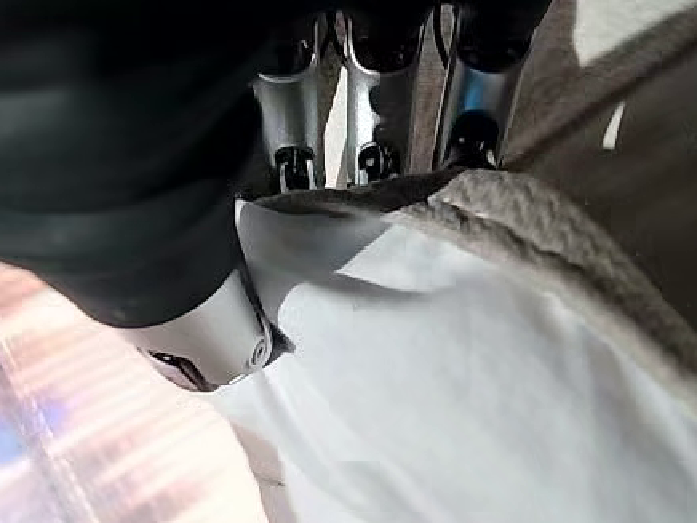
what's the real distance point column 402, row 160 to point column 95, row 194 Answer: Approximately 101 mm.
How far away does point column 288, row 287 sit from the point where this was shot? Answer: Approximately 94 mm.
Please tell me the depth of point column 413, row 42 as seen from the camera. Answer: Approximately 126 mm.
I want to know how far point column 288, row 287 is from point column 413, row 42. Answer: Approximately 70 mm.
What's the distance to point column 95, row 194 from the camera position? Answer: Approximately 60 mm.
